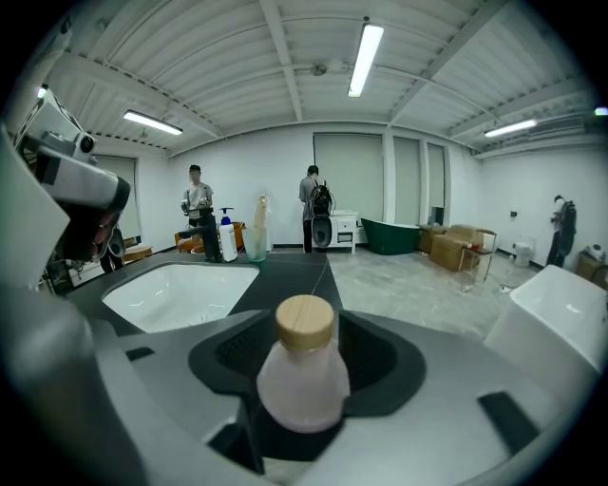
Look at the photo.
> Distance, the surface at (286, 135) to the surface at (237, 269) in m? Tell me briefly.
3.02 meters
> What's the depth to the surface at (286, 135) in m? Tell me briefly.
Somewhere near 2.45 meters.
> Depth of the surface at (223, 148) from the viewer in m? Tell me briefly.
The depth is 2.59 meters.
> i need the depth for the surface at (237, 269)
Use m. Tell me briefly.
Estimated at 0.39 meters.
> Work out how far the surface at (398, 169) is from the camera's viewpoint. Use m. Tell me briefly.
That's 2.48 meters.
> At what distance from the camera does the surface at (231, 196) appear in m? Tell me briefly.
Somewhere near 2.83 meters.
